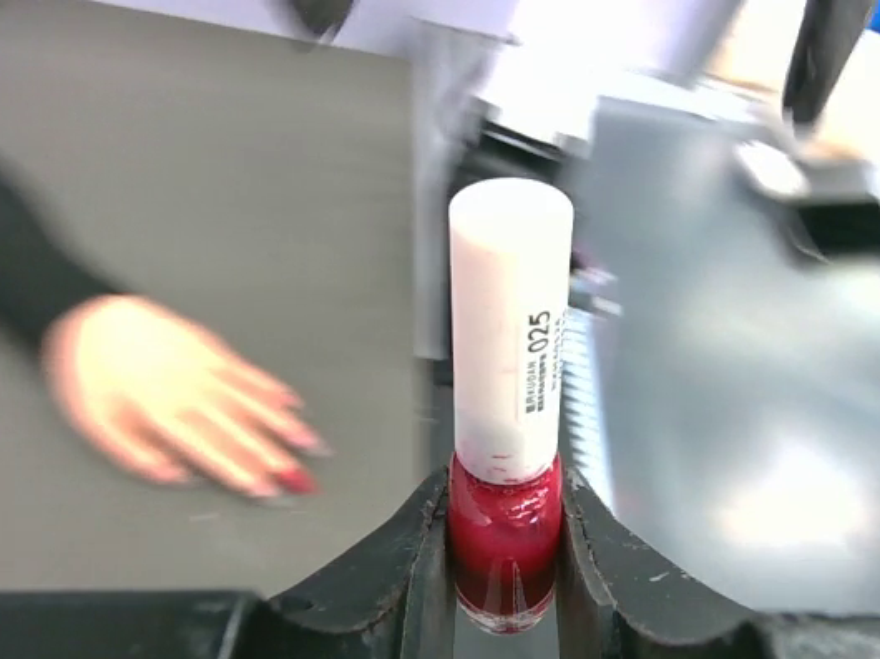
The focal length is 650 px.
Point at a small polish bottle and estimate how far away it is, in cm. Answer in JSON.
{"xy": [510, 224], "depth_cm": 7.3}
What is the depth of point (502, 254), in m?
0.074
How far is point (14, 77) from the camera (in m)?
0.500
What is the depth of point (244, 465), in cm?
39.1
